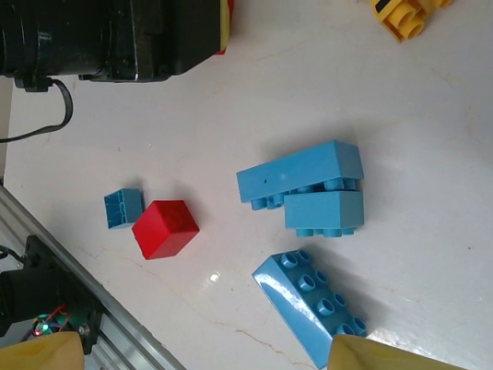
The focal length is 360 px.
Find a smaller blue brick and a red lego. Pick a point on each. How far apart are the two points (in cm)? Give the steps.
Smaller blue brick: pixel (123, 205), depth ≈ 32.1 cm
Red lego: pixel (167, 226), depth ≈ 27.1 cm
Difference across the image ≈ 4.7 cm
Depth difference = 32.1 − 27.1 = 5.0 cm
Distance = √(difference across the image² + depth difference²) = √(4.7² + 5.0²) = 6.9 cm
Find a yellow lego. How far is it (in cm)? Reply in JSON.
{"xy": [404, 17], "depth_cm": 16.5}
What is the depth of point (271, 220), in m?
0.243
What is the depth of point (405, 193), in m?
0.185
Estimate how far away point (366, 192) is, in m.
0.199
